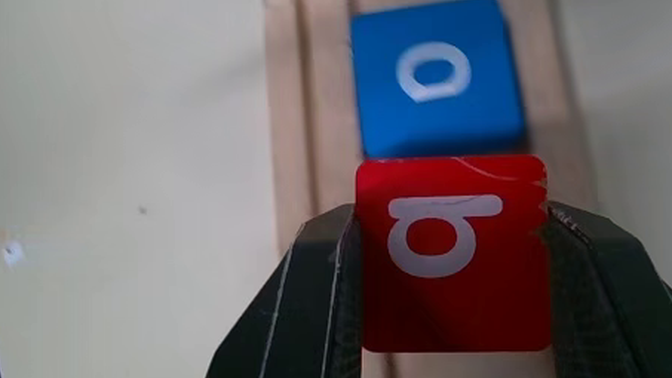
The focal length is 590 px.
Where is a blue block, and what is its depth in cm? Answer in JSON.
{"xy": [435, 73], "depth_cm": 12.6}
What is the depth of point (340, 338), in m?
0.068
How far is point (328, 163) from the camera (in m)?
0.140
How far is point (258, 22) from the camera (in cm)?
15.7
